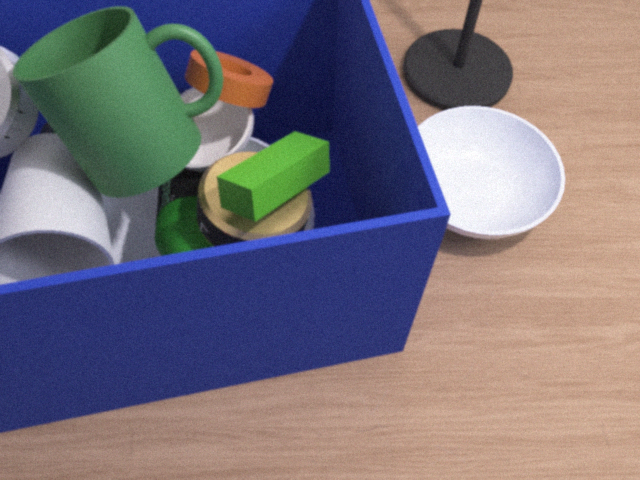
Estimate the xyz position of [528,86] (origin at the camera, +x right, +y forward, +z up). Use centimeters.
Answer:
(23.6, 72.6, 17.4)

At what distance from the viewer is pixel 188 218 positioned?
1.617 feet

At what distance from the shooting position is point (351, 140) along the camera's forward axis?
592mm

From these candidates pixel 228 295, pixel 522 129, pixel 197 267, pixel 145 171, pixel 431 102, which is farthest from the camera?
pixel 431 102

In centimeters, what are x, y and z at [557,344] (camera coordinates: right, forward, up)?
(21.0, 56.7, -9.2)

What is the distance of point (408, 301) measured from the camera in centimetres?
46.9

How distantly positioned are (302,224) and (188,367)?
14.0 centimetres

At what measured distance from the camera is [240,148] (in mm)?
509

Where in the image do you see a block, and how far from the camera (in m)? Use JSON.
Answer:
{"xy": [273, 175], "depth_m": 0.433}

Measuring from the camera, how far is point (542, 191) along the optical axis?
2.047 feet

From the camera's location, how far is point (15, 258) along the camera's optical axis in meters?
0.46

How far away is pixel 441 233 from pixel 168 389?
26.5cm

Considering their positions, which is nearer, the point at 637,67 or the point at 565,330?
the point at 565,330

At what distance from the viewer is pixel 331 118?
2.190ft

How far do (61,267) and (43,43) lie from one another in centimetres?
16.0

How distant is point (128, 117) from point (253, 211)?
9.9 cm

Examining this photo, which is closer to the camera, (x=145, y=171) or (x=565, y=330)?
(x=145, y=171)

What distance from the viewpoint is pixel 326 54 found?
590 millimetres
